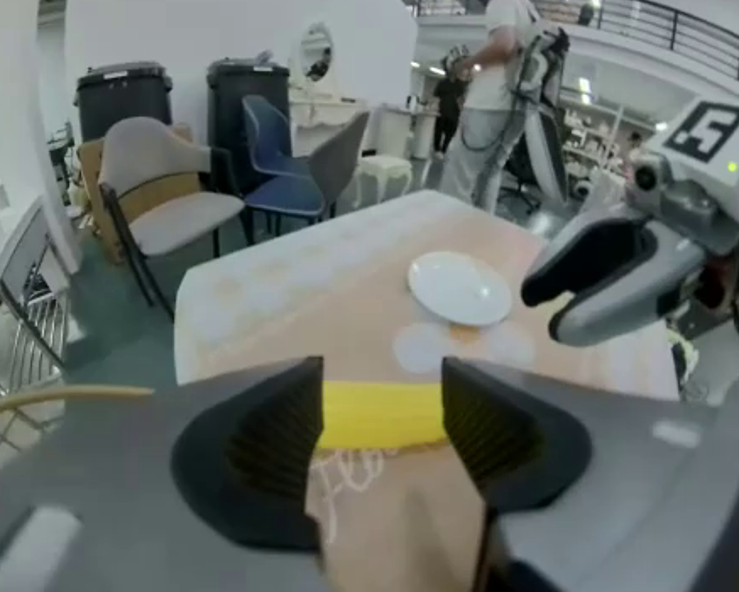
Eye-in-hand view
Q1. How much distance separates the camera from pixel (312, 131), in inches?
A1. It's 88.1 in away.

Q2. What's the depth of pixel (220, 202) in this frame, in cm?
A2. The camera is 91.7 cm from pixel (220, 202).

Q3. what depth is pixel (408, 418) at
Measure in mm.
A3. 216 mm from the camera.

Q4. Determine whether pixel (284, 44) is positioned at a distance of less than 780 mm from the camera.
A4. No

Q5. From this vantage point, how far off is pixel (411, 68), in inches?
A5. Somewhere near 119.5 in.

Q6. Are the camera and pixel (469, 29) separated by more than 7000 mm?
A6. No

